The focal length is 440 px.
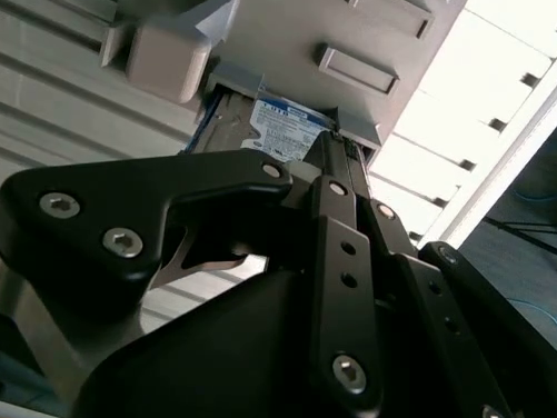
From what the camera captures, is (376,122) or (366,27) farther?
(376,122)

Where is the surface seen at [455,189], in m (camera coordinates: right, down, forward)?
(0.151, -0.017, 0.367)

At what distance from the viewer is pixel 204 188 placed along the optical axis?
0.317ft

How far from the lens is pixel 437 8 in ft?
0.933

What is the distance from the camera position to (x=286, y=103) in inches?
12.22

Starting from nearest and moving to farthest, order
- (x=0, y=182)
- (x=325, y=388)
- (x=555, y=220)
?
1. (x=325, y=388)
2. (x=0, y=182)
3. (x=555, y=220)

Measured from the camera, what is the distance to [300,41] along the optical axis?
0.304 meters

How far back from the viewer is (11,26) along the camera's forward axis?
1.043ft

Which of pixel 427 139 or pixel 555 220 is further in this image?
pixel 555 220

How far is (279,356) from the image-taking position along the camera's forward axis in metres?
0.072

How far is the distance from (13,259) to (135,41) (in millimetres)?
129

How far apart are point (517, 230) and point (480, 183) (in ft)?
3.131

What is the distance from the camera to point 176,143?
36.0 cm

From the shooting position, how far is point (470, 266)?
116mm

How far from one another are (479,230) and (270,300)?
1.429 metres

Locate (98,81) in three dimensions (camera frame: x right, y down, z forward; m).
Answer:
(-0.137, -0.097, 0.336)

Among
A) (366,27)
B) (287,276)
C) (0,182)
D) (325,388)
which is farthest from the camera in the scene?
(0,182)

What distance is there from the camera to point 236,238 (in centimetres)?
11.0

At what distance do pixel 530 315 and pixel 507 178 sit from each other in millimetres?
1428

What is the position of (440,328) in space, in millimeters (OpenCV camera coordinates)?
(30, 22, 82)

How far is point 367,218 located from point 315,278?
0.145 ft

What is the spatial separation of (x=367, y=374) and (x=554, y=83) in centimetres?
33.6

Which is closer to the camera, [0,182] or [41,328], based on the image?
[41,328]
